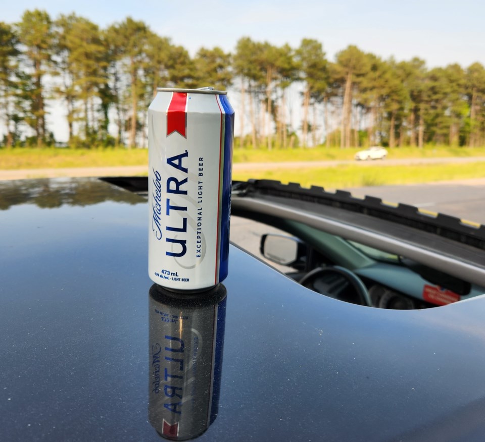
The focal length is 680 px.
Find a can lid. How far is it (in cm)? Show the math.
Pixel: (194, 90)
Edges: (156, 89), (227, 92)
Span in the image = sqrt((227 - 156)^2 + (92 - 89)^2) = 71 px
True span: about 5.4 cm
Distance = focal length * true span / span in the image = 680 * 5.4 / 71 = 51.7 cm
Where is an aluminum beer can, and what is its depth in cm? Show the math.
Pixel: (189, 187)
Edges: (187, 289), (192, 89)
Span in the image = sqrt((192 - 187)^2 + (289 - 89)^2) = 200 px
True span: about 15.5 cm
Distance = focal length * true span / span in the image = 680 * 15.5 / 200 = 52.7 cm
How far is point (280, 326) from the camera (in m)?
0.502
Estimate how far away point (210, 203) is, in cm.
53.3
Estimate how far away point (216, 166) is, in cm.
53.0
